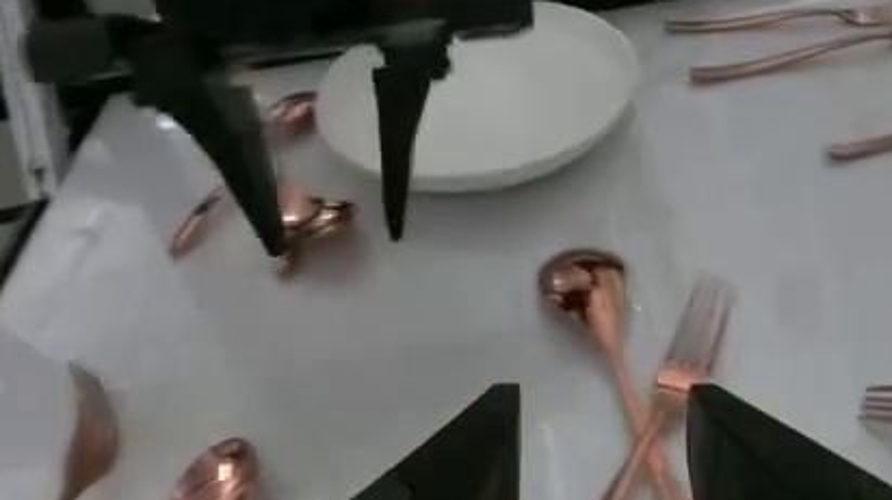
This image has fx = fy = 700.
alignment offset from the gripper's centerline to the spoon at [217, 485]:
Left: 135 mm; down: 112 mm
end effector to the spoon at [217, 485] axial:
128 mm
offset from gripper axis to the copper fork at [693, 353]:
Right: 56 mm; down: 79 mm
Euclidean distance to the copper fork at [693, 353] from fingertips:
201 mm
